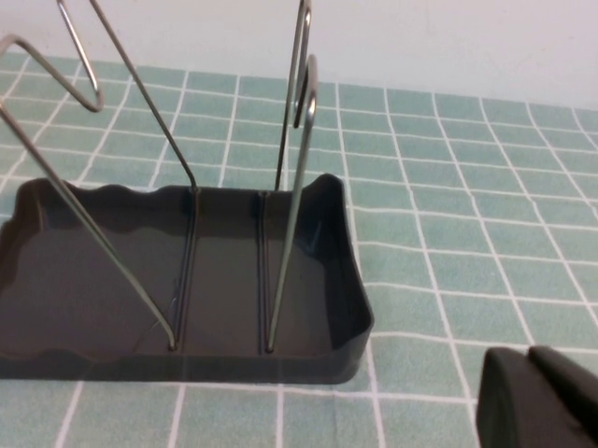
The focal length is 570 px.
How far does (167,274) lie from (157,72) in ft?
0.930

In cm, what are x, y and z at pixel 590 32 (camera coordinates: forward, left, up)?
(56.4, -28.9, 20.2)

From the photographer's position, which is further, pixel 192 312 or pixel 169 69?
pixel 169 69

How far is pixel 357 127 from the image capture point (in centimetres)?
53.1

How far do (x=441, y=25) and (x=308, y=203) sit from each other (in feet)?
0.866

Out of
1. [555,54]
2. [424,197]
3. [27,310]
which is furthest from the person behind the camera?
[555,54]

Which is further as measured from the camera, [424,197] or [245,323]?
[424,197]

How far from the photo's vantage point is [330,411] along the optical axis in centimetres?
30.4

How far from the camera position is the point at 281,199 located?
0.406 meters

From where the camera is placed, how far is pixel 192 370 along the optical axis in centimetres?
30.0

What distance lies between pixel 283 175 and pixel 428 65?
22.7cm

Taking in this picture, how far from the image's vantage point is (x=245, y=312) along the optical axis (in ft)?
1.133

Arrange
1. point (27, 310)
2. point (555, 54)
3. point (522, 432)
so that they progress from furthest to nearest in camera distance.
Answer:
point (555, 54)
point (27, 310)
point (522, 432)

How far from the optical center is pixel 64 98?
50.8cm

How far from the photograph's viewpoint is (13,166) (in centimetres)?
42.8

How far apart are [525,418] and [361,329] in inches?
9.76

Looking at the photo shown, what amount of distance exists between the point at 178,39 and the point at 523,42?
340mm

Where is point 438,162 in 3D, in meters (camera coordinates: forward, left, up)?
(0.504, -0.125, 0.065)

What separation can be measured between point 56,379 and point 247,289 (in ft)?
0.389

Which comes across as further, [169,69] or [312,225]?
[169,69]

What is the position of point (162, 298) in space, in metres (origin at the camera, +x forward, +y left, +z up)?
(0.345, 0.082, -0.038)

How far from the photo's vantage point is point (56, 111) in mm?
491

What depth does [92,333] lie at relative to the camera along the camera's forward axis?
321mm
